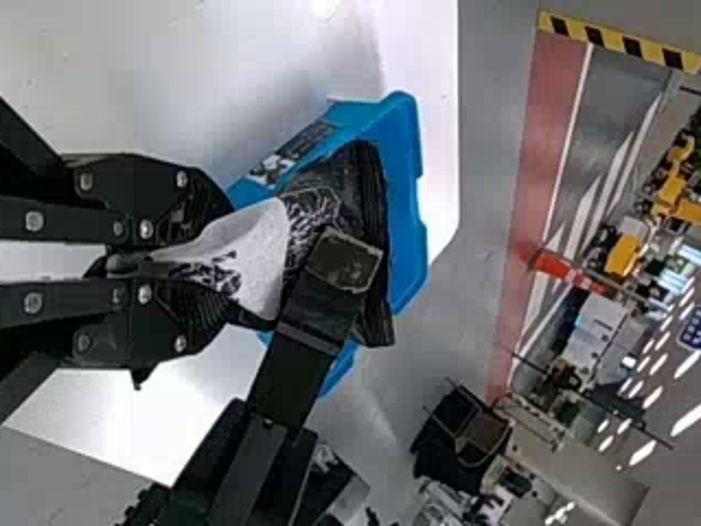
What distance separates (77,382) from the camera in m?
0.39

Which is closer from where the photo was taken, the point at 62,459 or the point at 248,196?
the point at 248,196

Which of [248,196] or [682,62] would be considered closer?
[248,196]

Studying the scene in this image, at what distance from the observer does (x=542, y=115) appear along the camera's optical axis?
3.12m

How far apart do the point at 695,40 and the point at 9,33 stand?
8.178ft

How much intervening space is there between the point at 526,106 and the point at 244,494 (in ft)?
10.13

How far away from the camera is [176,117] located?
1.160ft

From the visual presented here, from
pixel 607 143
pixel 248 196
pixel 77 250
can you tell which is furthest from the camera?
pixel 607 143

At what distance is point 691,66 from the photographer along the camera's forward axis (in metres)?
1.99

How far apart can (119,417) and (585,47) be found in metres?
3.65

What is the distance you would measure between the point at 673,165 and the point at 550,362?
4.47 meters

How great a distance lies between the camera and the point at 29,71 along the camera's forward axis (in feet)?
0.91

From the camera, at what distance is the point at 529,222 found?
406.6 centimetres

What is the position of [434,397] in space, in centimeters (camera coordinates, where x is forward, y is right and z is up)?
(438.2, 79.4, -126.0)

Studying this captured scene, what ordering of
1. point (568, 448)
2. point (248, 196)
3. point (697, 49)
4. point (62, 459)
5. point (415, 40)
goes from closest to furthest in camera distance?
point (248, 196) < point (415, 40) < point (62, 459) < point (697, 49) < point (568, 448)

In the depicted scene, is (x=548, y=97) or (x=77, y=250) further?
(x=548, y=97)

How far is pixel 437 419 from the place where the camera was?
14.107 feet

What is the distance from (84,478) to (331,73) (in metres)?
1.57

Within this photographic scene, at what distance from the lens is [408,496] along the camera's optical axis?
212.20 inches

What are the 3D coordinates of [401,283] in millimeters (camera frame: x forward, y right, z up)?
(654, 73, -29)

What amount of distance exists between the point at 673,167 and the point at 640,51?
7913mm

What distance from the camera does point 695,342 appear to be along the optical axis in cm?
384.9

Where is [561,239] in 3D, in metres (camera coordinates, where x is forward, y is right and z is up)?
(5.352, 2.474, 0.270)
